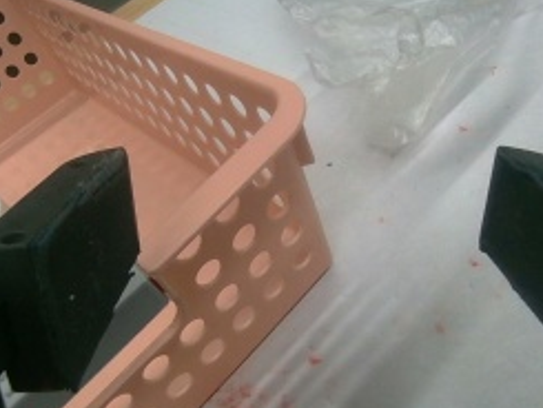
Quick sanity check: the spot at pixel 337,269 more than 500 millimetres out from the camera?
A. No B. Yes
A.
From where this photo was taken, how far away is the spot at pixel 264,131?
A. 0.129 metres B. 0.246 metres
A.
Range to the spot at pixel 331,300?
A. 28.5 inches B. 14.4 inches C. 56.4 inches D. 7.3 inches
D.
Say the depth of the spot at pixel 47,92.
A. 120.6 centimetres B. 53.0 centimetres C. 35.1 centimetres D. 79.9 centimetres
C.
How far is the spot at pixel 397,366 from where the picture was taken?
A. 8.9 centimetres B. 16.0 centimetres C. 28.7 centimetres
B.
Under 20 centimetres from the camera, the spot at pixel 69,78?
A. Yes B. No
B.
